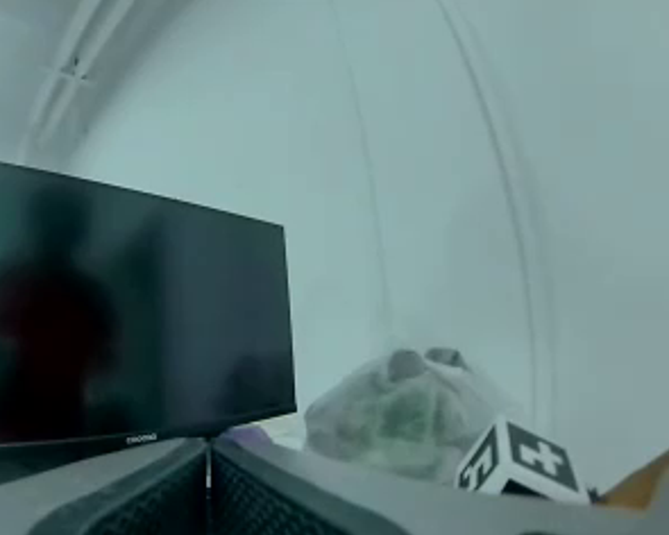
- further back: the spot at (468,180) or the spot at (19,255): spot at (468,180)
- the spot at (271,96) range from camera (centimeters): 107.3
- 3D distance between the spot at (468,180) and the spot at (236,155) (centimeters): 75.4
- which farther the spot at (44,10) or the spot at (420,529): spot at (44,10)
